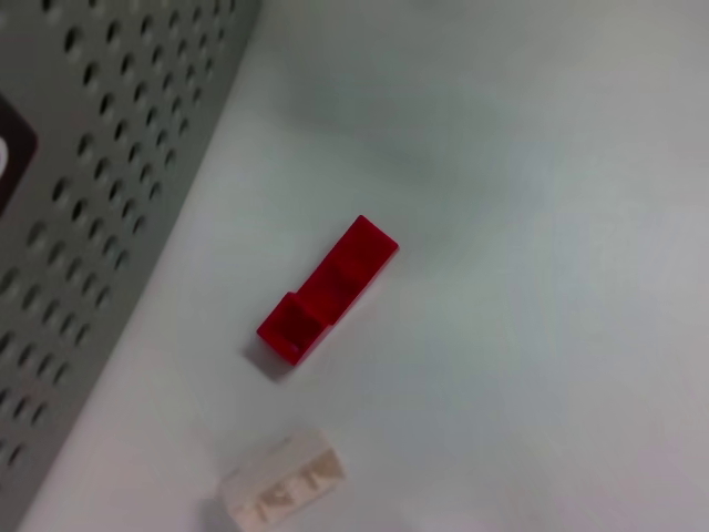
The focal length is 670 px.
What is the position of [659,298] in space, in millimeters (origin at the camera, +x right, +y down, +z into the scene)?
(99, 9, 216)

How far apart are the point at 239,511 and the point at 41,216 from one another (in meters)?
0.095

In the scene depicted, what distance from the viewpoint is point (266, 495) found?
0.183m

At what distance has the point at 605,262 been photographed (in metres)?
0.219

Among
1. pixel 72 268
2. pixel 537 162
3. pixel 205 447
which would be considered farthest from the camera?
pixel 537 162

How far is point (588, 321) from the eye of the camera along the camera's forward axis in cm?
21.2

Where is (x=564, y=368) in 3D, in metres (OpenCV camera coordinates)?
(0.066, 0.030, 0.207)

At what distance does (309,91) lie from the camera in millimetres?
232

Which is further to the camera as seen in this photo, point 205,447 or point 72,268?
point 205,447

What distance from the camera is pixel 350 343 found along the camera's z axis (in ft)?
0.677

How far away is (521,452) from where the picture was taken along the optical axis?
0.199 meters

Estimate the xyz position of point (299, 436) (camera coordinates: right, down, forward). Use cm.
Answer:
(-1.4, 4.8, 19.4)

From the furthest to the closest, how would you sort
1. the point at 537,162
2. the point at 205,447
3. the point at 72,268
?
the point at 537,162 > the point at 205,447 > the point at 72,268

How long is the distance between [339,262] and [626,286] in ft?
0.303

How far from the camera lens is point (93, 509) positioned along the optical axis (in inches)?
7.43

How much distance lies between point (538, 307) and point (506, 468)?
50mm

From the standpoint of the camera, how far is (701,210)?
0.226m

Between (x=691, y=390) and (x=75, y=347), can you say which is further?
(x=691, y=390)

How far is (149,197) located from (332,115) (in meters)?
0.079

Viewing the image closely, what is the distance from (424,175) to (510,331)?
2.29 inches

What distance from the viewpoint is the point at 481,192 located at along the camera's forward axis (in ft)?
0.734

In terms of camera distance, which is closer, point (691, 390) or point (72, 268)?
point (72, 268)

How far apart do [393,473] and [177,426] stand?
0.064 meters
